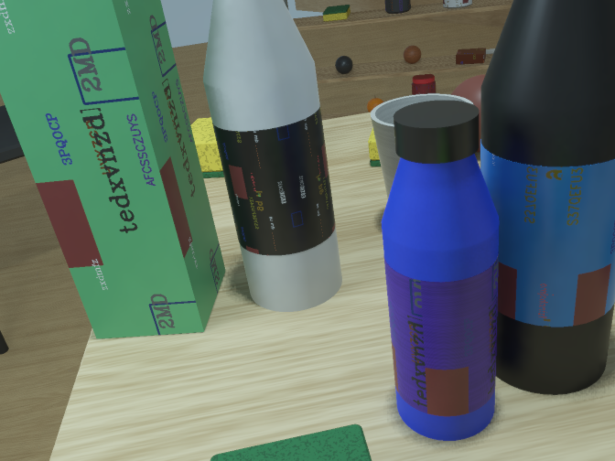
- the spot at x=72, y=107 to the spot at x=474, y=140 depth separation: 8.3 cm
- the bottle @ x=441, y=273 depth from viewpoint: 21.6 cm
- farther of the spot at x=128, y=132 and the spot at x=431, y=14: the spot at x=431, y=14
